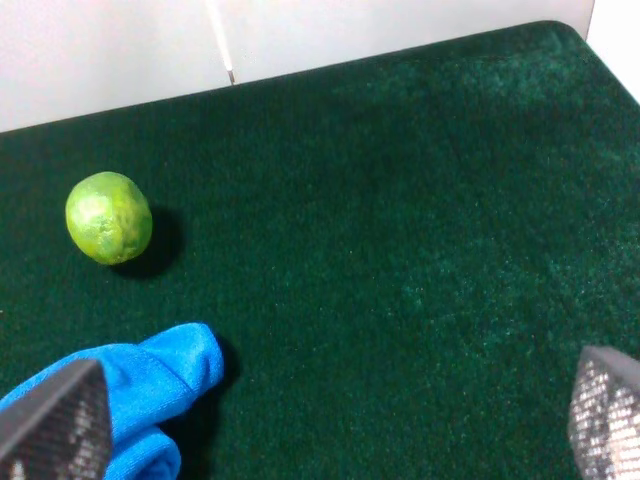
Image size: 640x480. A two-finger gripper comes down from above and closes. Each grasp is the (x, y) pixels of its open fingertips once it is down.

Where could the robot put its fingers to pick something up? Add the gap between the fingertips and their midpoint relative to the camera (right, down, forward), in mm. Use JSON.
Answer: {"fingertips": [[61, 247], [160, 197]], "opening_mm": 87, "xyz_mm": [-168, -18, 496]}

